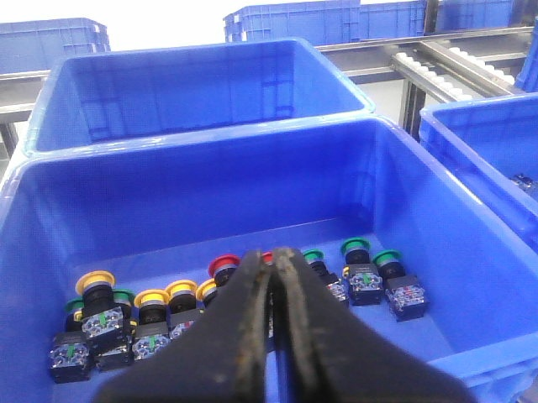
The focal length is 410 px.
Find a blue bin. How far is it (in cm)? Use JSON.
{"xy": [111, 98], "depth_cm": 73.9}
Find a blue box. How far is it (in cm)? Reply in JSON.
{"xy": [32, 45], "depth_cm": 130.8}
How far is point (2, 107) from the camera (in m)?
1.008
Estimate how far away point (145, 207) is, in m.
0.497
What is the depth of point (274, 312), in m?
0.123
